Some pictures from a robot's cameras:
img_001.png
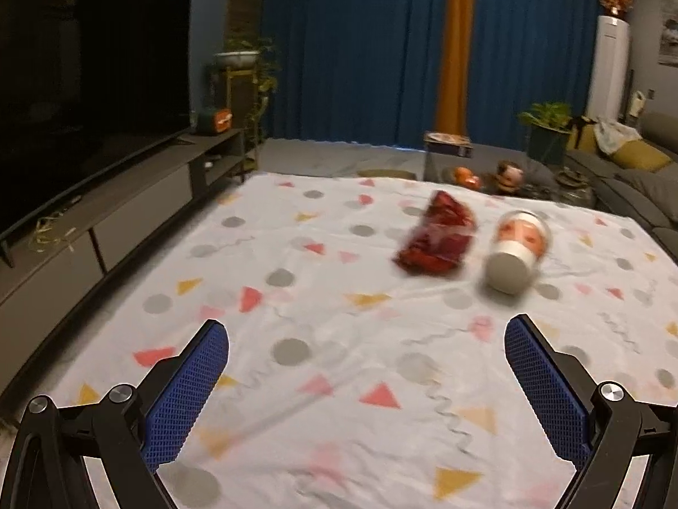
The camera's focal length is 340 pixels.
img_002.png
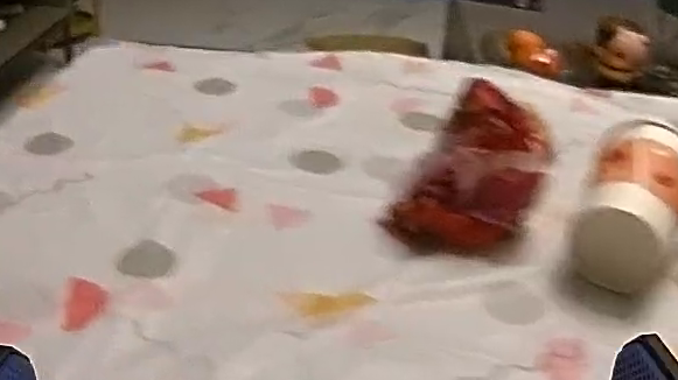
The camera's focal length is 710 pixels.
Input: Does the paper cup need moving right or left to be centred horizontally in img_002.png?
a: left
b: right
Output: a
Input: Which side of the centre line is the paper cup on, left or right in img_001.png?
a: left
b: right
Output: b
